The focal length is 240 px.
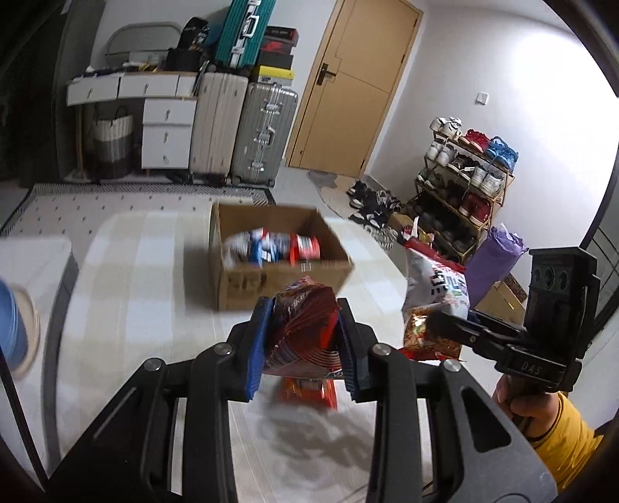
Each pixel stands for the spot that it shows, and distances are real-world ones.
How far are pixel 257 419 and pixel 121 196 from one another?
6.088 feet

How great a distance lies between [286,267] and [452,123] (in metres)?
2.197

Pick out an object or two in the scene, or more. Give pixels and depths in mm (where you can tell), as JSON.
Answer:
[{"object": "open cardboard box", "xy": [286, 277], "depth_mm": 347}, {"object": "red-gold packet", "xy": [430, 343], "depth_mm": 173}, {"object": "blue cup", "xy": [16, 321]}, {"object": "small red packet", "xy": [310, 391], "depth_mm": 280}, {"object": "purple bag", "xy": [495, 255], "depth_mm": 1369}, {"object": "table", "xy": [147, 294], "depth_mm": 347}]

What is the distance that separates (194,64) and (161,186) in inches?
39.77

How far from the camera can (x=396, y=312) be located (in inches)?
19.74

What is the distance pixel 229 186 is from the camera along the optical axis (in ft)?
6.338

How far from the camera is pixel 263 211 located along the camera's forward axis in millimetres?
460

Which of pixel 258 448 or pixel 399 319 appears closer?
pixel 258 448

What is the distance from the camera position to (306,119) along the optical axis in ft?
7.848

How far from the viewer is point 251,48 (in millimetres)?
1292

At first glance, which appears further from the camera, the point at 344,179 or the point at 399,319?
the point at 344,179

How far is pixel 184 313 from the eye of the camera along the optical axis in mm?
348

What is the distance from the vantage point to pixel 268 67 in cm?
149.2

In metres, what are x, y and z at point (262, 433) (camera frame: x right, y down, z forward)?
(-0.055, 0.240, 0.232)

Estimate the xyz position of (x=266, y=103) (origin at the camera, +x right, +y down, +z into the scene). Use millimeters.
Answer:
(-298, -1097, 1590)

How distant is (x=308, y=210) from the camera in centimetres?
49.5

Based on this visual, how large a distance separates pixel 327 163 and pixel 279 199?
1168 mm

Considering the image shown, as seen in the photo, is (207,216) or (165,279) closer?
(165,279)
